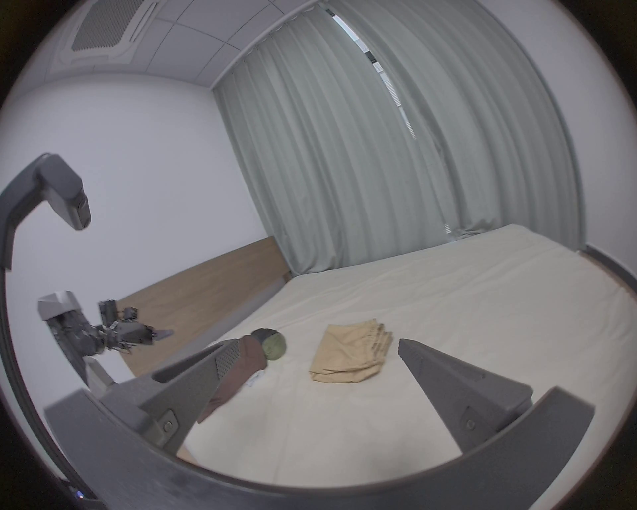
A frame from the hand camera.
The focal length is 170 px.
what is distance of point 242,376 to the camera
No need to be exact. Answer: 21 inches
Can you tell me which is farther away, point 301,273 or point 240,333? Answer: Point 301,273
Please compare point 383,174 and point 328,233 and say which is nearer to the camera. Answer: Point 383,174
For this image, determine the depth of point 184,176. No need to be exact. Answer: 42 inches
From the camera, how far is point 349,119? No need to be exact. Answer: 42 inches
